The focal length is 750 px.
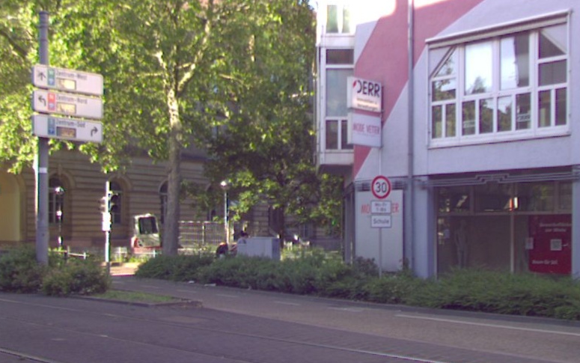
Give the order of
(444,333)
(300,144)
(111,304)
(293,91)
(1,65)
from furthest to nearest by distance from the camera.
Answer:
1. (300,144)
2. (1,65)
3. (293,91)
4. (111,304)
5. (444,333)

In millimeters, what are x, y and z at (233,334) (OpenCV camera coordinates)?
(-748, 1988, 9846)

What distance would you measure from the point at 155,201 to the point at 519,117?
3343cm

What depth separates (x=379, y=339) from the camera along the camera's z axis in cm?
948

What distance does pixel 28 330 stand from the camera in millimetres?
10072

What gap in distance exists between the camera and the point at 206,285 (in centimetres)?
2276

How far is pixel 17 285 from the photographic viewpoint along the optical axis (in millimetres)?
17260

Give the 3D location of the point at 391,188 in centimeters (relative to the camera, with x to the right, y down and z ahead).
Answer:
(251, 19, 1855)

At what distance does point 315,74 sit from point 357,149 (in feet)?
16.6

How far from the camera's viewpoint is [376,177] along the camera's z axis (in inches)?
725

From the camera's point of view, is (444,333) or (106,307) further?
(106,307)

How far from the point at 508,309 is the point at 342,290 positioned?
4.71m

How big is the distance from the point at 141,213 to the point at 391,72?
29.8 m

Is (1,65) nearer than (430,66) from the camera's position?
No

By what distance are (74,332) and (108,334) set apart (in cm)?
46

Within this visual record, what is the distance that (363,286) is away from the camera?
1831cm

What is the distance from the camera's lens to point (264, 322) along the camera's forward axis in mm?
11258

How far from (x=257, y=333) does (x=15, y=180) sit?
34534mm

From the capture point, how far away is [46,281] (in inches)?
633

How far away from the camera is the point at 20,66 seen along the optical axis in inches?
1357

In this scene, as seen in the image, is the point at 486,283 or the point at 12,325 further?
the point at 486,283

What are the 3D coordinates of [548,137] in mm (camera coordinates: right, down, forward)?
(5836, -950, 17080)

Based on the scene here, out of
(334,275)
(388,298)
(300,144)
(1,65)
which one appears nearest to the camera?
(388,298)
